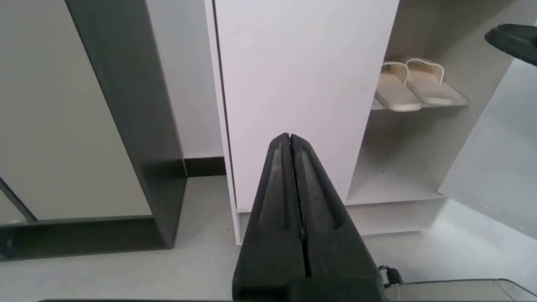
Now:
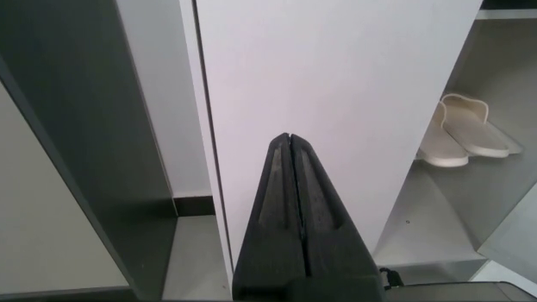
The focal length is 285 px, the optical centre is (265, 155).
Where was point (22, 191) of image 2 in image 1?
[81, 123]
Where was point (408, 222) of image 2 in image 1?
[383, 171]
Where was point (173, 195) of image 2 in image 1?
[184, 156]
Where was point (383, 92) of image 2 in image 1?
[344, 43]
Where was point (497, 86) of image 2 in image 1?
[451, 53]
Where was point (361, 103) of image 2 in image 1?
[329, 51]
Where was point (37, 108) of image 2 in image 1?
[98, 54]
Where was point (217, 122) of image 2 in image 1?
[225, 66]
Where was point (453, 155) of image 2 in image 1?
[409, 102]
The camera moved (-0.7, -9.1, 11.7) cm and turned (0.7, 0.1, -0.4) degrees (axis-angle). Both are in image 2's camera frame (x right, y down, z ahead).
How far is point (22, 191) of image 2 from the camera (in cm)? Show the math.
Same point in image 1: (81, 123)
Lens distortion: small
Without the rotation = (81, 123) rotated by (-0.7, -0.1, 0.4) degrees = (81, 125)
Disparity in y = 125 − 191 = -66 px
Pixels from centre = 125 − 155 = -30 px
Depth = (focal length × move down − pixels from centre × move ahead) ÷ disparity = (285 × (-9.1) − (-30) × 11.7) ÷ (-66) = (-2593.5 − (-351)) ÷ (-66) = -2242.5 ÷ (-66) = 34.0 cm
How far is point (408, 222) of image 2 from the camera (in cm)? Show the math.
Same point in image 1: (383, 171)
Lens distortion: small
Without the rotation = (383, 171) rotated by (-0.7, -0.1, 0.4) degrees = (382, 175)
Disparity in y = 175 − 222 = -47 px
Pixels from centre = 175 − 155 = 20 px
Depth = (focal length × move down − pixels from centre × move ahead) ÷ disparity = (285 × (-9.1) − 20 × 11.7) ÷ (-47) = (-2593.5 − 234) ÷ (-47) = -2827.5 ÷ (-47) = 60.2 cm
